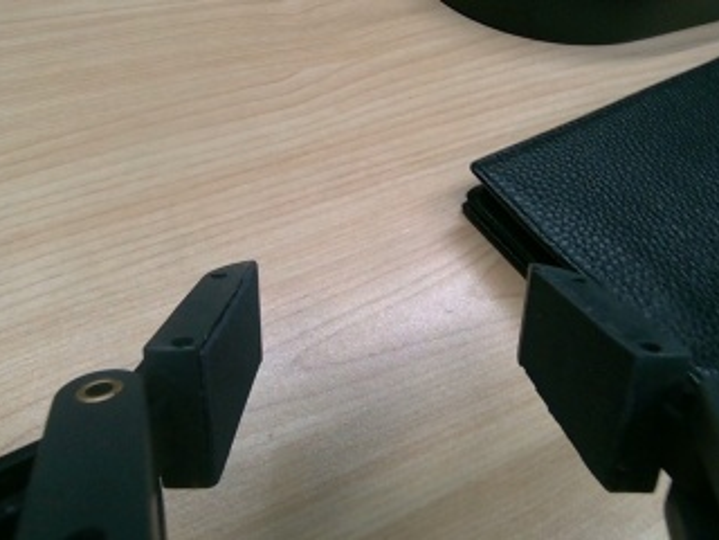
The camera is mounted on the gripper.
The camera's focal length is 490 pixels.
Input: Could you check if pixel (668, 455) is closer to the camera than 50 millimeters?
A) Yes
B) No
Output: B
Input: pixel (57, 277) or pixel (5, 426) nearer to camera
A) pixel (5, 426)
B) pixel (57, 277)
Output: A
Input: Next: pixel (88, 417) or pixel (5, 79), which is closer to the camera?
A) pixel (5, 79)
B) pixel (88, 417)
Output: B
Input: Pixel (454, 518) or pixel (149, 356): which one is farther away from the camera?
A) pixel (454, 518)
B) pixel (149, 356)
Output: A
